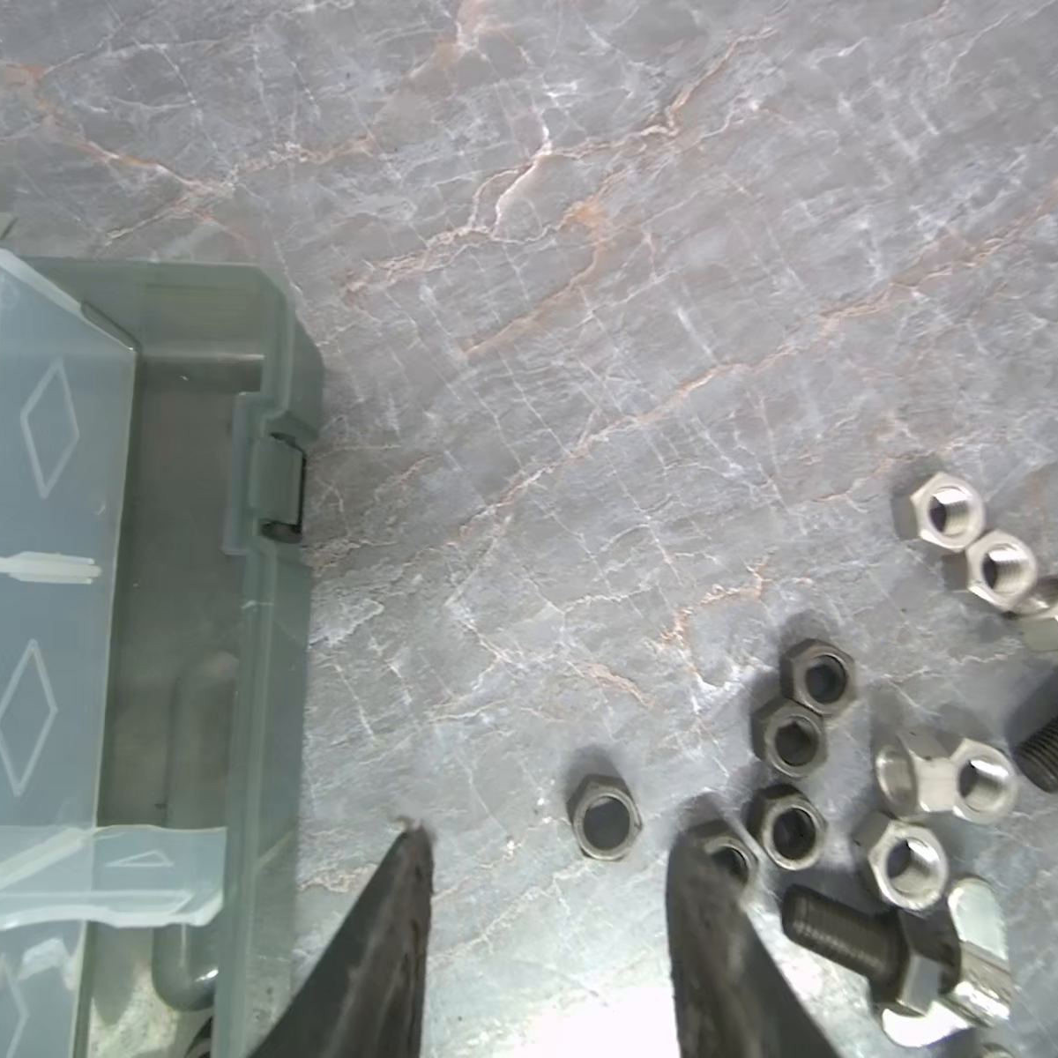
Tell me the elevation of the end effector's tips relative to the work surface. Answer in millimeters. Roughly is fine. 94
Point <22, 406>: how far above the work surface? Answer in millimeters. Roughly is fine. 45
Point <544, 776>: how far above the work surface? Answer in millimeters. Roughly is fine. 0
